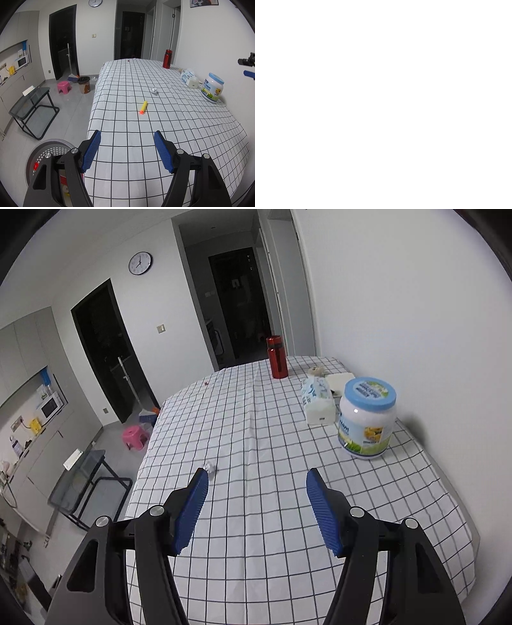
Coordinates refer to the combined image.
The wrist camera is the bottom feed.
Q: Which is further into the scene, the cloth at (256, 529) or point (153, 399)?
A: Point (153, 399)
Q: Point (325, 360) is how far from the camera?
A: 0.92 m
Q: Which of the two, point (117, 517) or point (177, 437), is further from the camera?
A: Point (117, 517)
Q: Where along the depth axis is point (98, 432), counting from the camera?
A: 2.44 m
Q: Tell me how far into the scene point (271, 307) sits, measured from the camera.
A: 2.82 m
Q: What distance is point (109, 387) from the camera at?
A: 2.30 m
